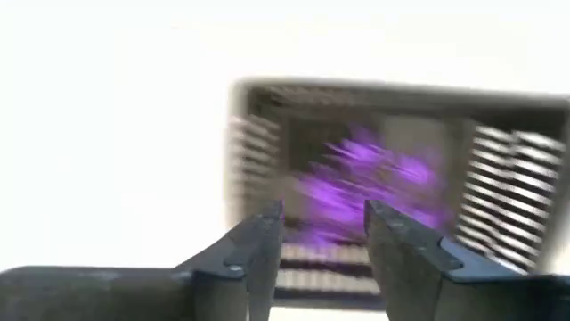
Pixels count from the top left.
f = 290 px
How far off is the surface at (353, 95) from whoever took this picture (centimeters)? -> Approximately 17.3 centimeters
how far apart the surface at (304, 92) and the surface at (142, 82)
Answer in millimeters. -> Approximately 99 millimeters
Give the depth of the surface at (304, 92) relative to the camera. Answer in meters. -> Approximately 0.174 meters
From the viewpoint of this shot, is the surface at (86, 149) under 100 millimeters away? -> No
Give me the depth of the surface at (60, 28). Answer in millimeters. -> Approximately 170 millimeters
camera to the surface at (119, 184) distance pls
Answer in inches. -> Approximately 7.4 inches
